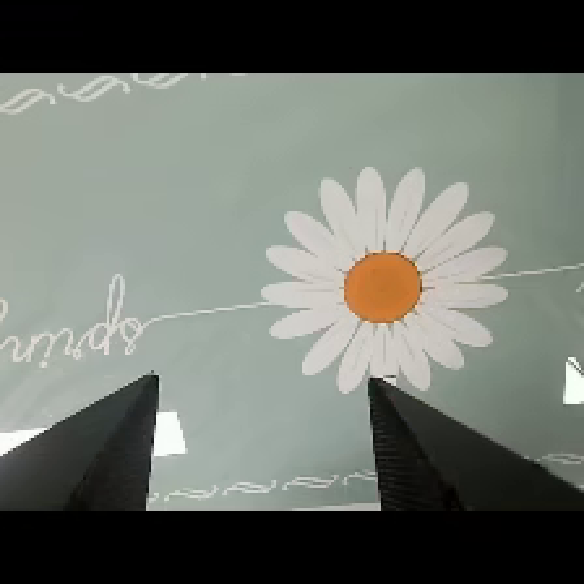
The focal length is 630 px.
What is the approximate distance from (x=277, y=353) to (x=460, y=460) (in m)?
0.248

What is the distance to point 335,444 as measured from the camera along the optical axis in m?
0.353

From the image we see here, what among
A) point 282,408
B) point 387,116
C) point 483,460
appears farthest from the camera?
point 282,408

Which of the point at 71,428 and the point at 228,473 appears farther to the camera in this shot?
the point at 228,473

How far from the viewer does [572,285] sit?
31.1cm

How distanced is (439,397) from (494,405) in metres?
0.030

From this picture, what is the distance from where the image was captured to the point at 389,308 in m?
0.320

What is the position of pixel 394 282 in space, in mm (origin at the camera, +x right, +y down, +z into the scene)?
(62, -10, 314)

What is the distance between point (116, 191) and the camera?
303mm

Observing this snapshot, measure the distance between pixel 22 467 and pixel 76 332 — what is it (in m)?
0.262

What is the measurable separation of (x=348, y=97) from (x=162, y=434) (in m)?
0.206

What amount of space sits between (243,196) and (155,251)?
5.3 centimetres

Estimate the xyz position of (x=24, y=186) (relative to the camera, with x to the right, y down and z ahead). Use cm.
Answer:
(-12.0, -5.6, 30.4)

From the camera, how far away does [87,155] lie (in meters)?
0.297

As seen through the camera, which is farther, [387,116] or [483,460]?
[387,116]

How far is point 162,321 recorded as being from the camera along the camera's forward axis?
1.078ft

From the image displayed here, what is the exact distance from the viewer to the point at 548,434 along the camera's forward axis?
344mm

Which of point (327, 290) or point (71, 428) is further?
point (327, 290)

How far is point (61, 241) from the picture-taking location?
31.4 centimetres

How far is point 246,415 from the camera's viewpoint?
0.348 m

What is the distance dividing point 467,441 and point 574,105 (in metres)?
0.241

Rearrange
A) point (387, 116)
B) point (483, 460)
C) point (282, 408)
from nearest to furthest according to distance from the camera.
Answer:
1. point (483, 460)
2. point (387, 116)
3. point (282, 408)

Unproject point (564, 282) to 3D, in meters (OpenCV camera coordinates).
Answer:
(0.145, -0.010, 0.310)
